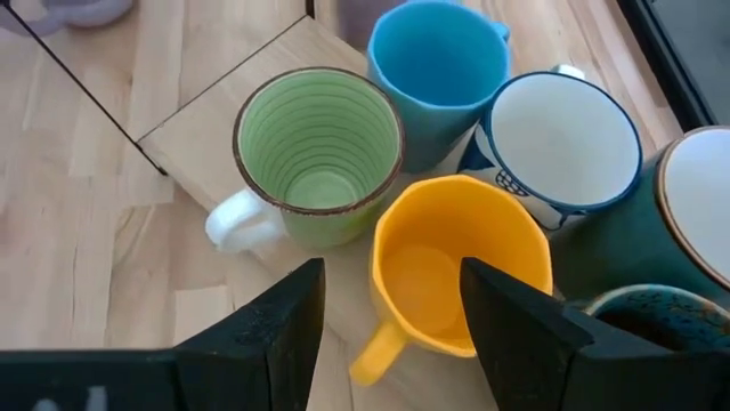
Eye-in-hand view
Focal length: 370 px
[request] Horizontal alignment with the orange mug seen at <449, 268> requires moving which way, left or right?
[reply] Right.
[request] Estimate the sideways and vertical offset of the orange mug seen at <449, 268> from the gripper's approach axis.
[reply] Right: 5.1 centimeters / down: 7.6 centimeters.
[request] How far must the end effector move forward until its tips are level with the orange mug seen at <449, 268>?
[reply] ~13.5 centimeters.
